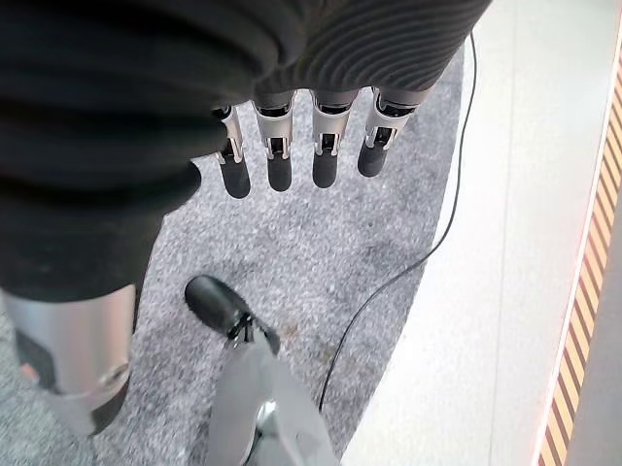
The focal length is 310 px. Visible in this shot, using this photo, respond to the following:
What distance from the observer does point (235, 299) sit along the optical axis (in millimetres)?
530

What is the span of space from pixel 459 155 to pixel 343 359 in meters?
0.56

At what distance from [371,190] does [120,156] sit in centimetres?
65.2

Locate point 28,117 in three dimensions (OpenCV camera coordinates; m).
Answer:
(-0.036, -0.018, 0.040)

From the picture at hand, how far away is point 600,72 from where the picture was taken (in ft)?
3.05

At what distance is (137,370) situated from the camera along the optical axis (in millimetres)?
502

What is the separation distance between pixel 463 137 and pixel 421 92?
0.77 m

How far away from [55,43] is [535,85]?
3.771ft

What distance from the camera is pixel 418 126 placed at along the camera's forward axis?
0.72 m

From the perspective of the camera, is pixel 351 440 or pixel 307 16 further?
pixel 351 440

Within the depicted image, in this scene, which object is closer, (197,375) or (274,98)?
(274,98)

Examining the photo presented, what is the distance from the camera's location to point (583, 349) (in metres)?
0.75

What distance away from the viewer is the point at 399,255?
2.154 ft

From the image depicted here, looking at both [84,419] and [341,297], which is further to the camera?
[341,297]

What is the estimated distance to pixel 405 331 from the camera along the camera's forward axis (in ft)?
2.09

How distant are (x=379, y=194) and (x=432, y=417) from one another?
1.560 feet

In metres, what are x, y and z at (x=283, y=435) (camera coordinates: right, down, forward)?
(-0.011, 0.131, 0.216)

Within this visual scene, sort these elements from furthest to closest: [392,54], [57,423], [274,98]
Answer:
1. [57,423]
2. [274,98]
3. [392,54]

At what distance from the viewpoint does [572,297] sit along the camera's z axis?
0.77 m

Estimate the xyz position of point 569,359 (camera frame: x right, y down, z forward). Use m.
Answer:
(0.652, 0.265, 0.737)

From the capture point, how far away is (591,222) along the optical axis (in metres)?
0.82

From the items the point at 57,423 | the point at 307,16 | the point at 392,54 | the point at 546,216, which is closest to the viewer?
the point at 307,16

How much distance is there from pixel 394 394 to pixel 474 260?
1.170 feet
